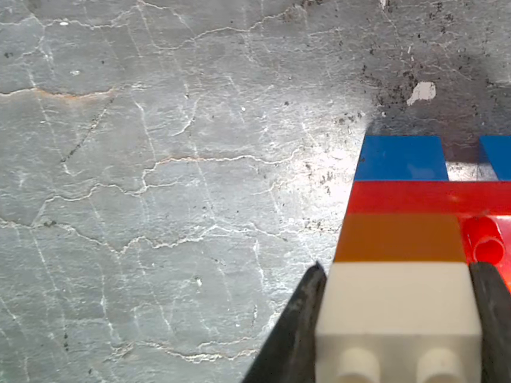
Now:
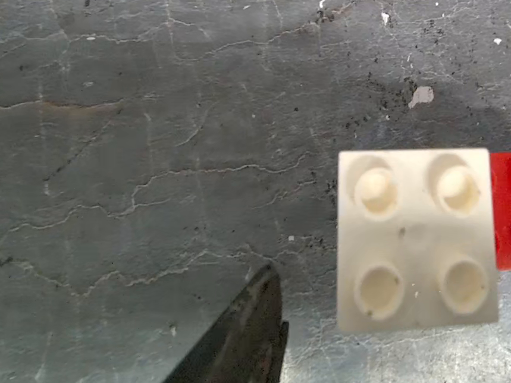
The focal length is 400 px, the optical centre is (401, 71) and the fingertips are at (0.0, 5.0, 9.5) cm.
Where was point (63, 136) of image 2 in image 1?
[67, 123]
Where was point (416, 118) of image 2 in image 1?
[415, 116]
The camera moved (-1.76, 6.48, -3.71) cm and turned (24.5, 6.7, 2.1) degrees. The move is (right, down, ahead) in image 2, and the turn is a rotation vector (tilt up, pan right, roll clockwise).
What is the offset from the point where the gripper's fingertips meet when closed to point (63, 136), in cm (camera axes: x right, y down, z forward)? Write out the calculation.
Same point in image 1: (67, 123)
Lens distortion: small
With the camera's turn undone = (67, 123) rotated by (-24.5, -6.7, -2.1) degrees = (-94, 361)
Shift in y = 361 - 136 = 225 px
Pixels from centre = 361 - 71 = 290 px
Depth = (focal length * move down - pixels from centre * move ahead) / shift = (400 * 6.48 - 290 * (-3.71)) / 225 = (2592 - (-1075.9)) / 225 = 3667.9 / 225 = 16.3 cm
Right of the camera ~ -13.8 cm
Down from the camera ~ 2.5 cm
From the fingertips = (right, down, depth) - fingertips = (-13.8, 2.5, 16.3) - (0.0, 5.0, 9.5) = (-13.8, -2.5, 6.8) cm
Between the fingers? no
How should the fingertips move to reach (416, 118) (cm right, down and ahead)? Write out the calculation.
Same point in image 1: (415, 116)
Lens distortion: small
With the camera's turn undone = (415, 116) rotated by (-24.5, -6.7, -2.1) degrees = (371, 311)
Shift in y = 311 - 118 = 193 px
Pixels from centre = 311 - 71 = 240 px
Depth = (focal length * move down - pixels from centre * move ahead) / shift = (400 * 6.48 - 240 * (-3.71)) / 193 = (2592 - (-890.4)) / 193 = 3482.4 / 193 = 18.0 cm
Right of the camera = (x - centre x) * depth / focal length = (416 - 401) * 18.0 / 400 = 0.7 cm
Down from the camera = (y - centre y) * depth / focal length = (118 - 71) * 18.0 / 400 = 2.1 cm
From the fingertips = (right, down, depth) - fingertips = (0.7, 2.1, 18.0) - (0.0, 5.0, 9.5) = (0.7, -2.9, 8.5) cm
Between the fingers? no
